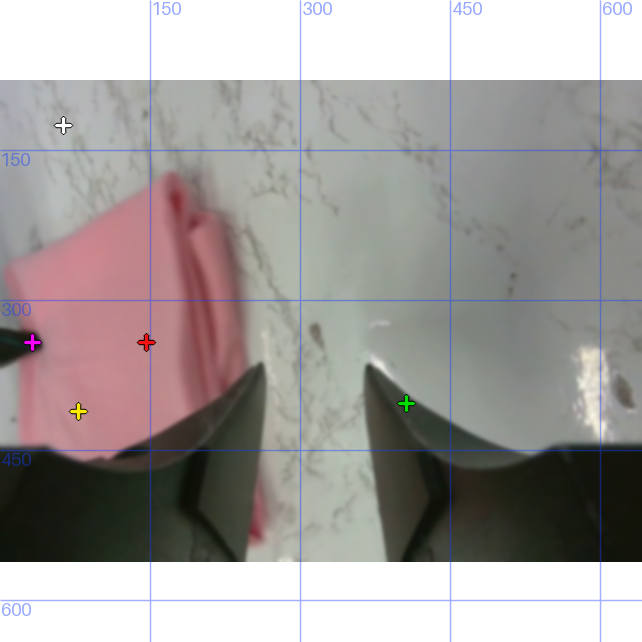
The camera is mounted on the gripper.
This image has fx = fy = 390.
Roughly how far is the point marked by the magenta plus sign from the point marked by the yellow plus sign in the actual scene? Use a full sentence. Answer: The point marked by the magenta plus sign and the point marked by the yellow plus sign are 6.8 cm apart.
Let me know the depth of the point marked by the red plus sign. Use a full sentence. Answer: The point marked by the red plus sign is at a depth of 24.7 cm.
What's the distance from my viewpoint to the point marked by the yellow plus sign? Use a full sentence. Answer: The distance between the lens and the point marked by the yellow plus sign is 30.0 cm.
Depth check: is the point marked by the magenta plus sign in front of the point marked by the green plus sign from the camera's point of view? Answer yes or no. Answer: no
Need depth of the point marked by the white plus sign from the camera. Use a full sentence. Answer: The z-distance from the camera to the point marked by the white plus sign is 28.9 cm.
